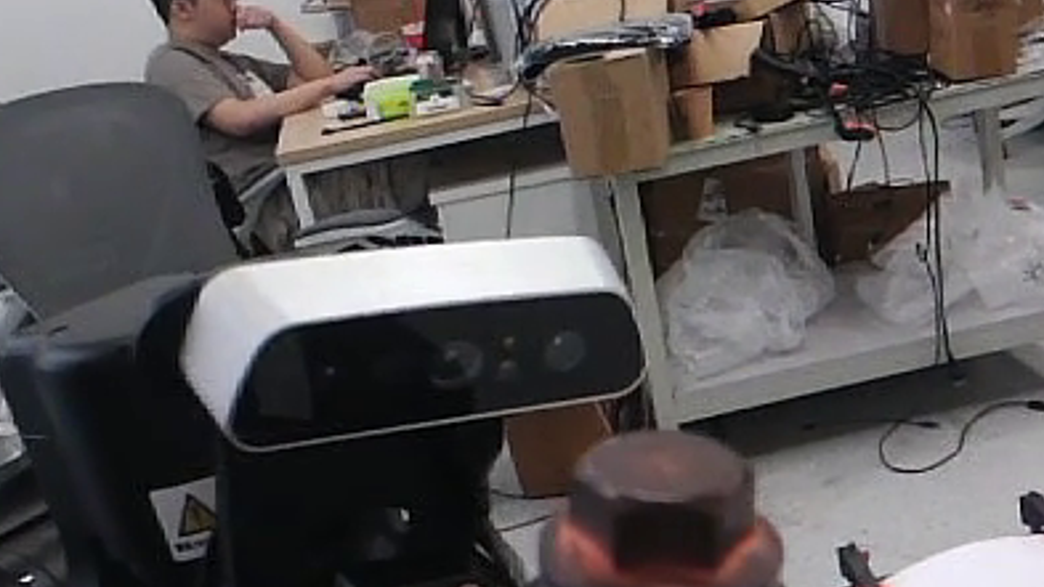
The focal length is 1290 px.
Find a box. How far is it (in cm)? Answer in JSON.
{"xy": [614, 96], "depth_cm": 218.3}
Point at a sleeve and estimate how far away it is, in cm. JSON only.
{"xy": [189, 73], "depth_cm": 338.8}
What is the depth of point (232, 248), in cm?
248.6
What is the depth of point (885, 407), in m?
2.764
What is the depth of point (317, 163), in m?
2.819
